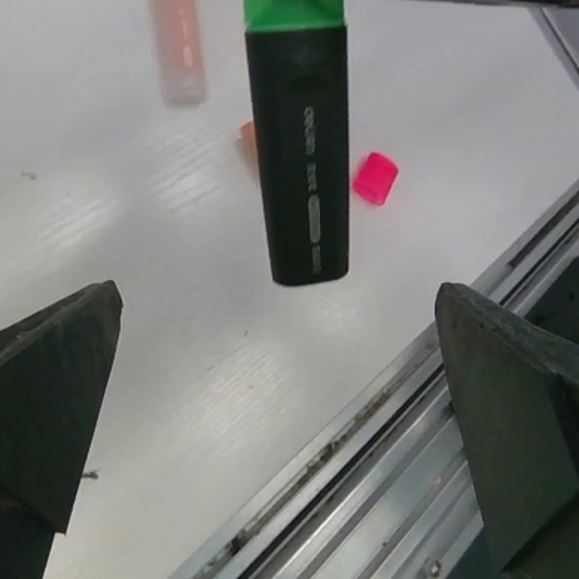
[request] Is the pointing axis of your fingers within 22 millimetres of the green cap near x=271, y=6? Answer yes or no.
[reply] No.
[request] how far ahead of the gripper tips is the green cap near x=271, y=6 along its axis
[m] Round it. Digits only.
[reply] 0.05
